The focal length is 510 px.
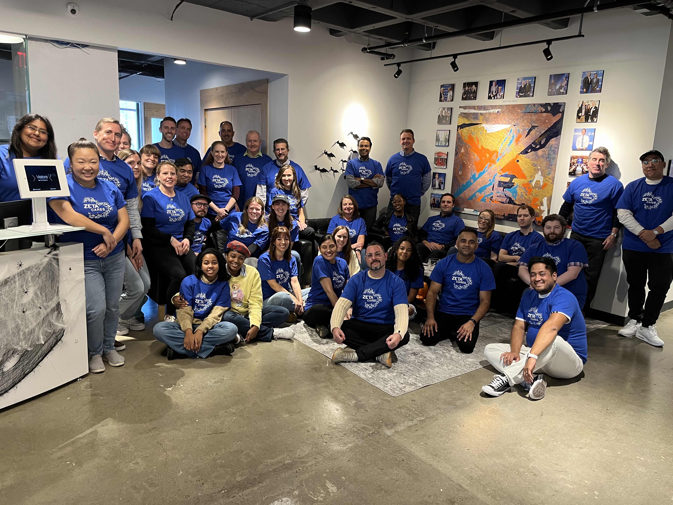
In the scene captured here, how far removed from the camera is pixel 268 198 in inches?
238

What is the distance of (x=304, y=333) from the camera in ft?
15.3

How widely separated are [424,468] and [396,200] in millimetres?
4310

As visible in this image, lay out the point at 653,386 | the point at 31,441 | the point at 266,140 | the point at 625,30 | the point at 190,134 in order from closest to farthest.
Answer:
1. the point at 31,441
2. the point at 653,386
3. the point at 625,30
4. the point at 266,140
5. the point at 190,134

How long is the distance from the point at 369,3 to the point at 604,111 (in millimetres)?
2726

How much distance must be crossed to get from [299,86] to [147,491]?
17.3 feet

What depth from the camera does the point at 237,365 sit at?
3881 millimetres

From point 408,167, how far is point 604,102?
2472 millimetres

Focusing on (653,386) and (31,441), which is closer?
(31,441)

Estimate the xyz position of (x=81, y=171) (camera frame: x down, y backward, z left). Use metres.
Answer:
(-0.52, -3.32, 1.65)

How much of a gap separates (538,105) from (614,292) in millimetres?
2333

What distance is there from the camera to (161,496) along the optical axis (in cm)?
238

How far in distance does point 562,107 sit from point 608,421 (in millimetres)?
3794

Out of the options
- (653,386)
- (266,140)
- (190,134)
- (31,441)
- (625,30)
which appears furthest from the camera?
(190,134)

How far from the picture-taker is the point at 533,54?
19.9 feet

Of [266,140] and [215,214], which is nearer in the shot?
[215,214]

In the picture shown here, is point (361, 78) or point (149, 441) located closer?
point (149, 441)

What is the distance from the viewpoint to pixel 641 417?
11.0 feet

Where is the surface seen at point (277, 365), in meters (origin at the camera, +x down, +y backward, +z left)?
(0.87, -3.92, 0.45)

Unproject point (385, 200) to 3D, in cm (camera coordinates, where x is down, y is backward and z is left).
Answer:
(-80, -781, -75)

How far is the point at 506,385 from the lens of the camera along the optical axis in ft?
11.9

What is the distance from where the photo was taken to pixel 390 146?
768 centimetres

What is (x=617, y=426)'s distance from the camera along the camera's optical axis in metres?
3.23
